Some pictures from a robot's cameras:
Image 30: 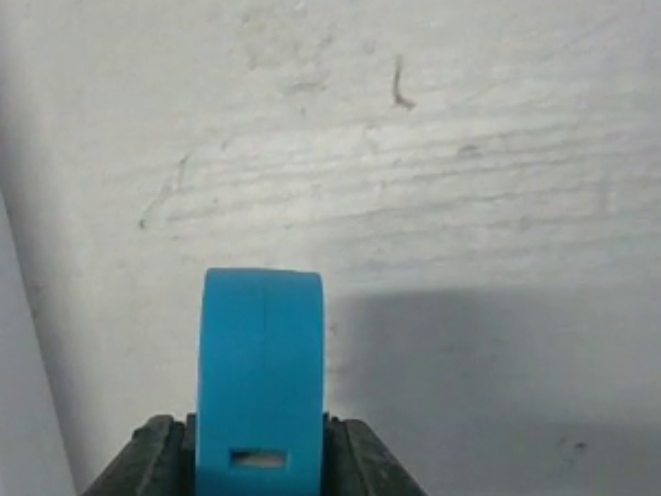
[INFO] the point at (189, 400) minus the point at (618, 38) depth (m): 0.031
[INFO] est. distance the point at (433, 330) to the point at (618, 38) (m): 0.065
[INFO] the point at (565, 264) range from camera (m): 0.186
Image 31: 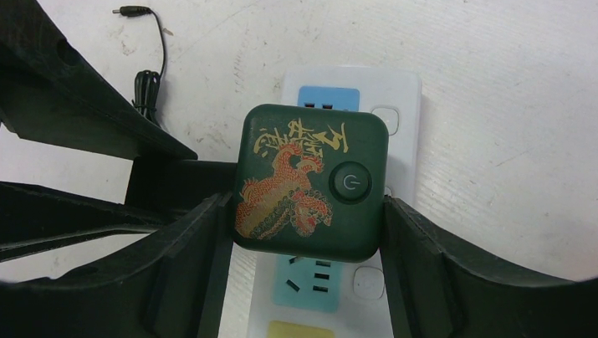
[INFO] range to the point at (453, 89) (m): 0.213
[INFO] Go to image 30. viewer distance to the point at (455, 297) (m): 0.193
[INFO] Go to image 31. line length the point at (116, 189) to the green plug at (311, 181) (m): 0.211
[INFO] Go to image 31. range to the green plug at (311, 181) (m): 0.132
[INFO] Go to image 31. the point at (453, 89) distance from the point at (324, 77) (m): 0.080
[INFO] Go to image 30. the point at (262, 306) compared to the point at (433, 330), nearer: point at (262, 306)
